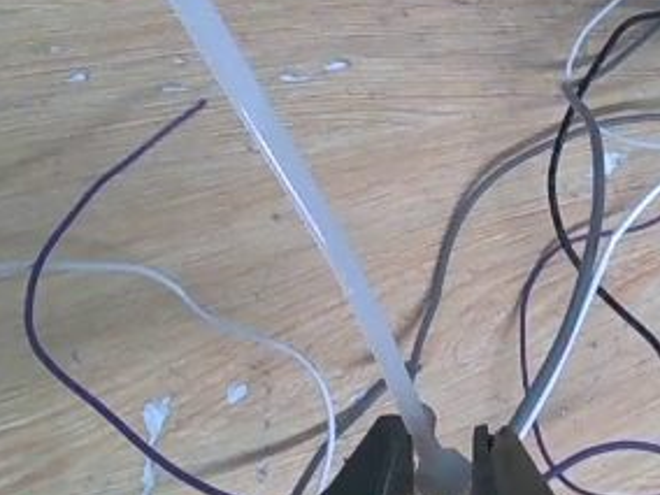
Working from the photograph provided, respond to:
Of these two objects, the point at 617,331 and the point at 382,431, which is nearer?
the point at 382,431

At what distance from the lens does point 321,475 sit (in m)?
0.279

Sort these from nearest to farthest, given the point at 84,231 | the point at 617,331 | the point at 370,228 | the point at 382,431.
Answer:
the point at 382,431, the point at 84,231, the point at 370,228, the point at 617,331

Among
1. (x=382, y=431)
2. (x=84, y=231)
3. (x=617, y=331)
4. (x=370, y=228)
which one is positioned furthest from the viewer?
(x=617, y=331)

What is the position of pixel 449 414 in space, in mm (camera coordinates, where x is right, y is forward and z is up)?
(39, 295, -55)

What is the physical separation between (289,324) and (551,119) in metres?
0.125

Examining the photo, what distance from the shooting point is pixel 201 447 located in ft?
0.882

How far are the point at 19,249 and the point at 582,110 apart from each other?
197mm

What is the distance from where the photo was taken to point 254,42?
0.299 meters

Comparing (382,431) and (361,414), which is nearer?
(382,431)

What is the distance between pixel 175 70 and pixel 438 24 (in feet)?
0.304

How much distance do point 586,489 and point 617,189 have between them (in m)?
0.111

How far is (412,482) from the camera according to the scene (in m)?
0.131

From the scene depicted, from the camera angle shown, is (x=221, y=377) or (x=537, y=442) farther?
(x=537, y=442)

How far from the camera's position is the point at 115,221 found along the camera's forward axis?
0.275m

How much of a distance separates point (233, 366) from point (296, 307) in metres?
0.027

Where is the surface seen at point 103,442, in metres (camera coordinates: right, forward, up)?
(-0.063, 0.261, -0.055)

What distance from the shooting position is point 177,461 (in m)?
0.266

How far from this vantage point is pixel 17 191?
26.8 cm

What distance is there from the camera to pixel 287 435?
10.93 inches

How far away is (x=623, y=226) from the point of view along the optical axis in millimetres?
310

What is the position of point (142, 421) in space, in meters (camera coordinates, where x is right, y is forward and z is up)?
(-0.053, 0.266, -0.050)
